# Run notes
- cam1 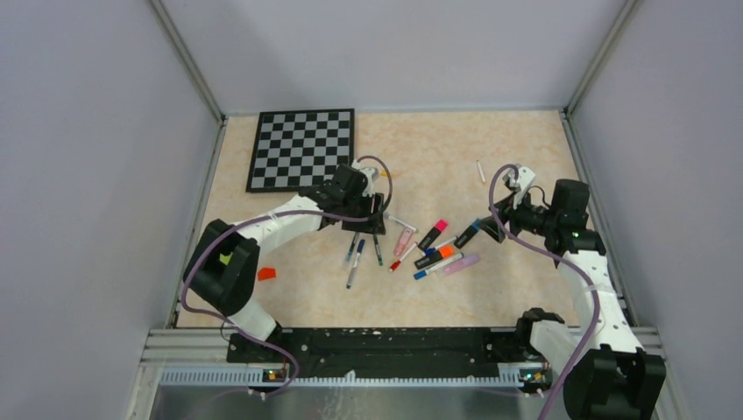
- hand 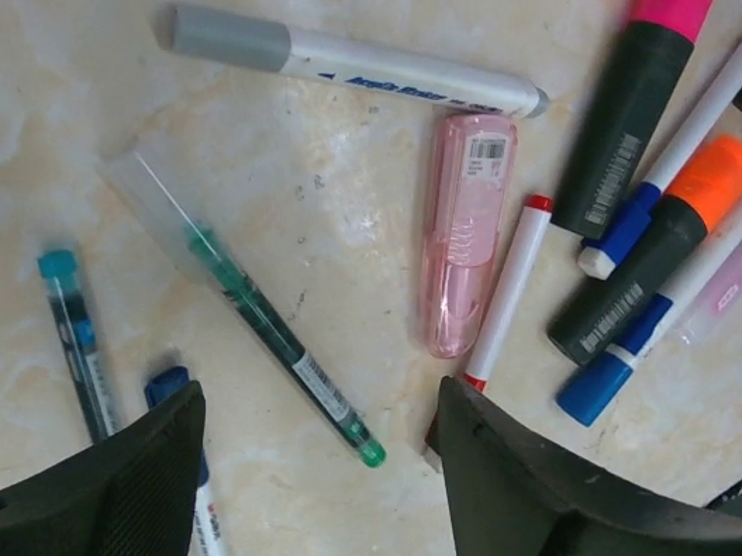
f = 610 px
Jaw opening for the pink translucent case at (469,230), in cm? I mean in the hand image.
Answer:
2.6 centimetres
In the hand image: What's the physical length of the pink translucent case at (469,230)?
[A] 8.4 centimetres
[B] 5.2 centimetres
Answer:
A
